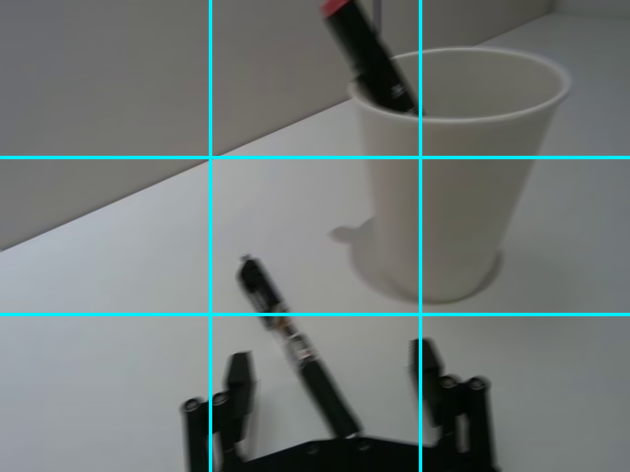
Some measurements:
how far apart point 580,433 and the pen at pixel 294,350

~0.143 metres

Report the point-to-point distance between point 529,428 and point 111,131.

~0.342 metres

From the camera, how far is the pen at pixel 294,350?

~0.216 metres

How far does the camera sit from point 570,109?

~0.408 metres

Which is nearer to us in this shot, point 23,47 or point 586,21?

point 23,47

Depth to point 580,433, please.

~0.178 metres

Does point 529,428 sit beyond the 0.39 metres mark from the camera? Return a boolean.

false

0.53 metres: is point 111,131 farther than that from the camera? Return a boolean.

false

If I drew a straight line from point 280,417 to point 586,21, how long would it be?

~0.750 metres

